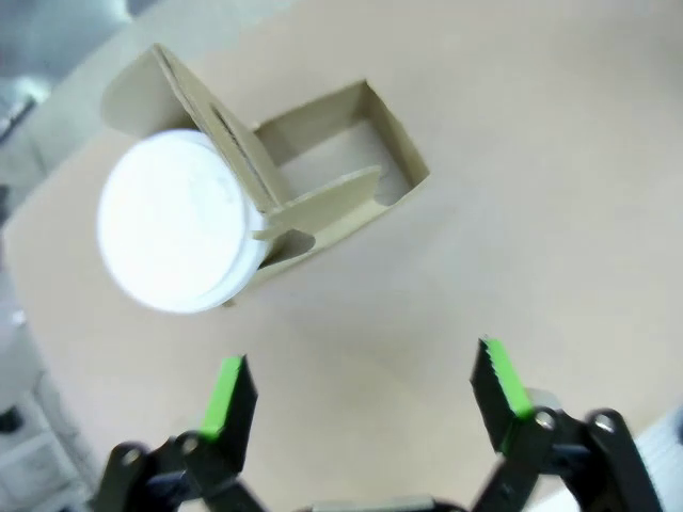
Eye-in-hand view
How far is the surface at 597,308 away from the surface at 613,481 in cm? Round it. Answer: 33 centimetres
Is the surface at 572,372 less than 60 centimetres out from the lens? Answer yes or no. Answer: Yes
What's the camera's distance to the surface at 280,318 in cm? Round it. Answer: 35 centimetres
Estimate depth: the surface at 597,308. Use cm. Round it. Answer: 33 centimetres
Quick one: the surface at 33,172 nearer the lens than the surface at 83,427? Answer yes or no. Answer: No
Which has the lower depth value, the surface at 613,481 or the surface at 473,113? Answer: The surface at 613,481
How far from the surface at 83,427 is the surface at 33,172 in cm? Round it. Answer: 155 centimetres
